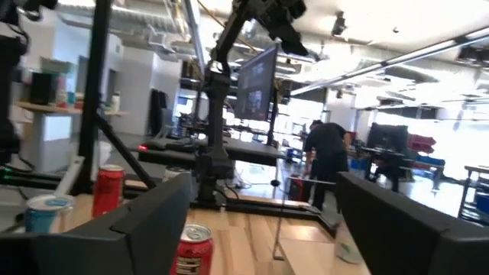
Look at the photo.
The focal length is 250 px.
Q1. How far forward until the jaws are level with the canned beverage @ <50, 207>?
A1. 6.6 in.

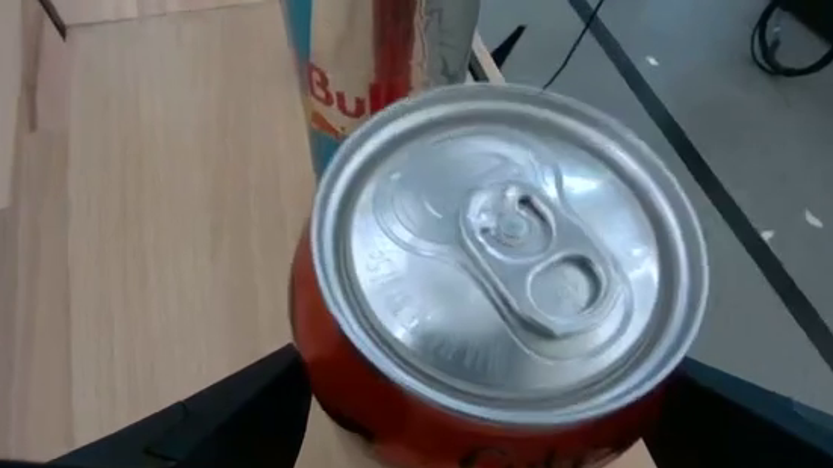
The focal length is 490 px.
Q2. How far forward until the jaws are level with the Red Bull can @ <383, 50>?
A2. 1.4 in.

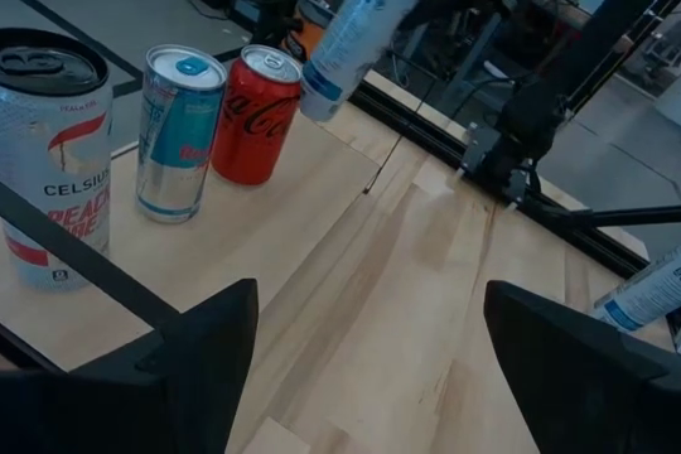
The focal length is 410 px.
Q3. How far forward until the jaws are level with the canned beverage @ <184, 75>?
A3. 7.5 in.

